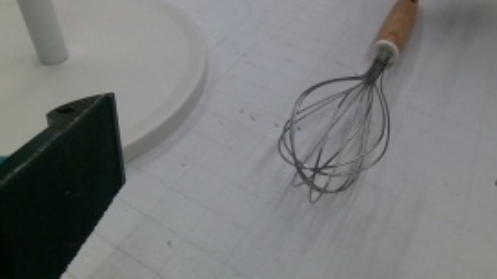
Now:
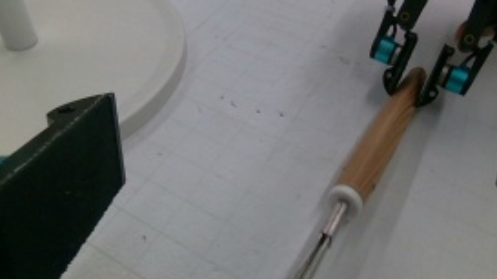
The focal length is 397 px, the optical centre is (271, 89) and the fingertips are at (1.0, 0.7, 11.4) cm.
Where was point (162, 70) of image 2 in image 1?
[185, 84]
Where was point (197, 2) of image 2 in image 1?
[217, 19]
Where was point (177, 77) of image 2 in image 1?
[199, 91]
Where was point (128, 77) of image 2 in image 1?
[152, 91]
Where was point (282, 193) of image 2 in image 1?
[301, 204]
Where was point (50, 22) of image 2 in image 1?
[79, 39]
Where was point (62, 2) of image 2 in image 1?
[91, 19]
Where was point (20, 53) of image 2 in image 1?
[53, 67]
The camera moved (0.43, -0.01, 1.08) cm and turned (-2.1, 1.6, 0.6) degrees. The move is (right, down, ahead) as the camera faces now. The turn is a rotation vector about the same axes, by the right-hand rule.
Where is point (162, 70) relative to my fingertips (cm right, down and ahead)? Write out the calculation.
Match in image 1: (185, 84)
Lens distortion: small
Without the rotation = (185, 84) rotated by (2.1, -1.6, -0.6) degrees = (173, 70)
Disparity in x = 173 − 162 = 11 px
Pixels from centre = 173 − 271 = -98 px
Depth = (focal length × move right − pixels from centre × move ahead) / disparity = (397 × 0.43 − (-98) × 1.08) / 11 = (170.71 − (-105.84)) / 11 = 276.55 / 11 = 25.1 cm
Right of the camera = (x − centre x) × depth / focal length = (162 − 271) × 25.1 / 397 = -6.9 cm
Down from the camera = (y − centre y) × depth / focal length = (70 − 89) × 25.1 / 397 = -1.2 cm
Offset = (right, down, depth) − fingertips = (-6.9, -1.2, 25.1) − (1.0, 0.7, 11.4) = (-7.9, -1.9, 13.7) cm
Between the fingers? no
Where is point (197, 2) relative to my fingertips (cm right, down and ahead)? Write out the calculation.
Match in image 1: (217, 19)
Lens distortion: small
Without the rotation = (217, 19) rotated by (2.1, -1.6, -0.6) degrees = (204, 4)
Disparity in x = 204 − 197 = 7 px, too small to triangulate
Estimated depth ≈ 33.3 cm
Right of the camera = (x − centre x) × depth / focal length = (197 − 271) × 33.3 / 397 = -6.2 cm
Down from the camera = (y − centre y) × depth / focal length = (2 − 89) × 33.3 / 397 = -7.3 cm
Offset = (right, down, depth) − fingertips = (-6.2, -7.3, 33.3) − (1.0, 0.7, 11.4) = (-7.2, -8.0, 21.9) cm
Between the fingers? no
